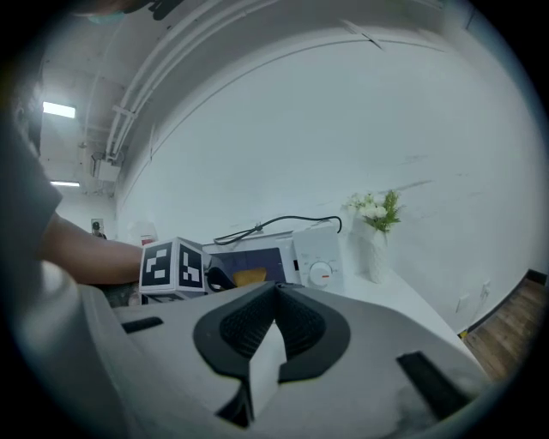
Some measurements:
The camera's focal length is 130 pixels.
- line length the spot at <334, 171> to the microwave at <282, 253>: 42 cm.
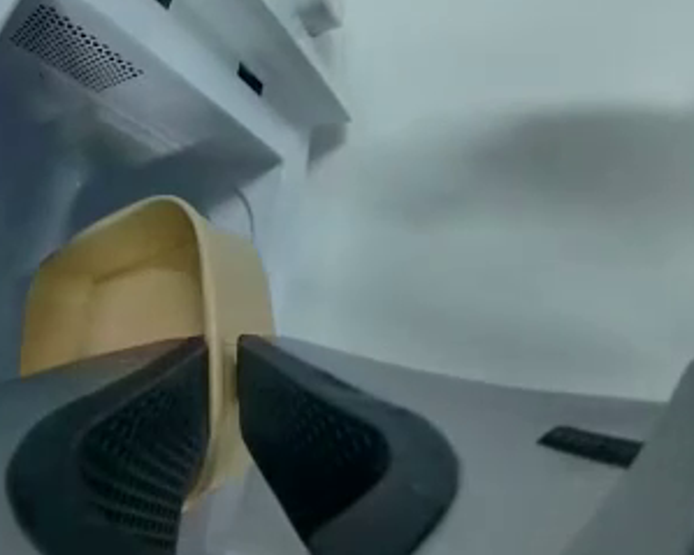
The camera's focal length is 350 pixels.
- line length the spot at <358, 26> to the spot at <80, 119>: 25 cm.
